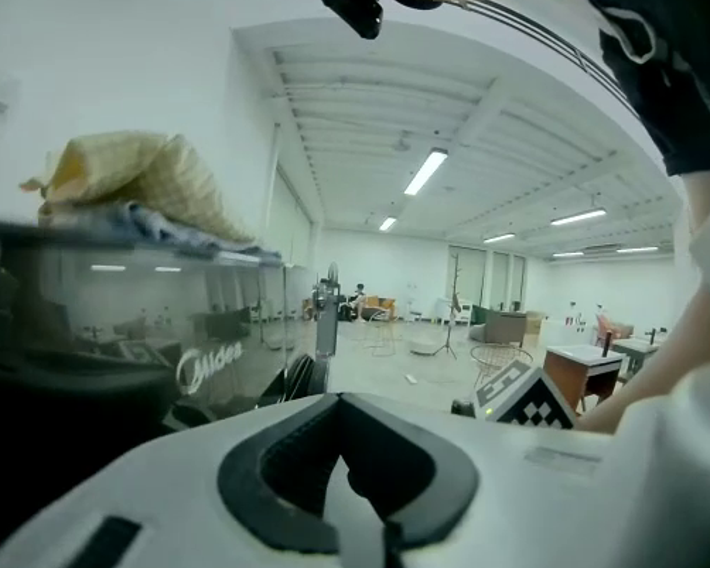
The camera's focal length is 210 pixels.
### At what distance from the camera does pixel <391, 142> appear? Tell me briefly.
Pixel <391, 142> sits 7.9 ft from the camera.

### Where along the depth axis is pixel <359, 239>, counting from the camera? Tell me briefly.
Measured from the camera, pixel <359, 239> is 18.6 ft away.

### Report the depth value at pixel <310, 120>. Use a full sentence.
As far as I can tell, pixel <310, 120> is 6.7 ft from the camera.

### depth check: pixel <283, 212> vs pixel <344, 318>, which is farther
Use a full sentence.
Between pixel <283, 212> and pixel <344, 318>, the one lying at greater depth is pixel <344, 318>.

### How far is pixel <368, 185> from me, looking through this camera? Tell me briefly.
Pixel <368, 185> lies at roughly 12.2 ft from the camera.

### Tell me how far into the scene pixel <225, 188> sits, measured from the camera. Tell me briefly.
Pixel <225, 188> lies at roughly 3.9 ft from the camera.

